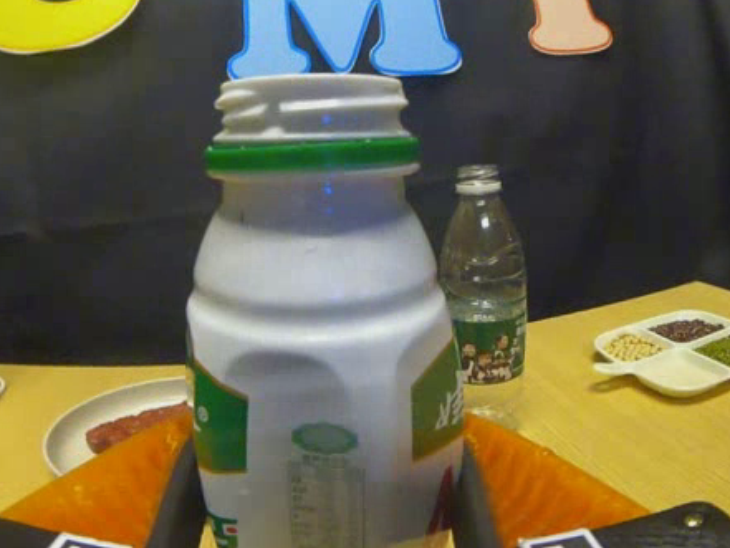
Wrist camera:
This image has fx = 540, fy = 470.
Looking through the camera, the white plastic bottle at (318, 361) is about 9 centimetres away.
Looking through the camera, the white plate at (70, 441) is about 31 centimetres away.
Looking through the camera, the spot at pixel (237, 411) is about 9 centimetres away.
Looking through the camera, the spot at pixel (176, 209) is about 62 centimetres away.
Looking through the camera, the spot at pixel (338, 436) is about 9 centimetres away.
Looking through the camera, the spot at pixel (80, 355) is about 61 centimetres away.
